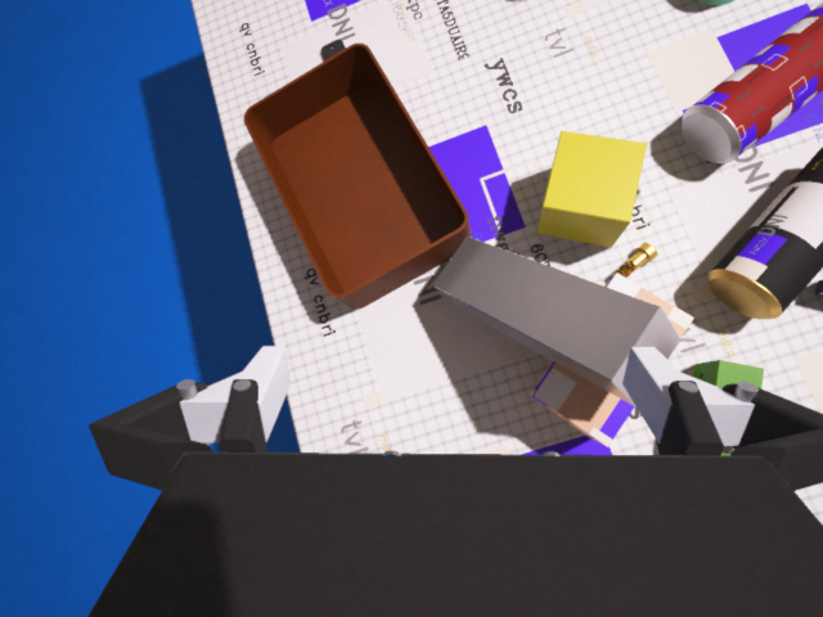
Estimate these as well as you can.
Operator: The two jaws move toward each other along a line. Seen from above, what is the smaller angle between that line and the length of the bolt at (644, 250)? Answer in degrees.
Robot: 40 deg.
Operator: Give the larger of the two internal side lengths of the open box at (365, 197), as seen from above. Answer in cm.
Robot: 19.0 cm.
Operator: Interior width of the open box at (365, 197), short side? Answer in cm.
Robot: 12.1 cm.
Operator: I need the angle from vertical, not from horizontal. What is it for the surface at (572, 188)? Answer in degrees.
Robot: 90 deg.
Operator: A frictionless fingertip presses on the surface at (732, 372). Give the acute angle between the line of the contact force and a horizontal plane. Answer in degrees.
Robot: 90 deg.
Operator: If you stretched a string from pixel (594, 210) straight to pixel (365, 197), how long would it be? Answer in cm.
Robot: 20.2 cm.
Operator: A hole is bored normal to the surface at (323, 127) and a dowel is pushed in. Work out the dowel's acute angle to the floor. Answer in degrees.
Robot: 90 deg.
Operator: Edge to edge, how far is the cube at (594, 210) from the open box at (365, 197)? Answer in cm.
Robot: 5.5 cm.
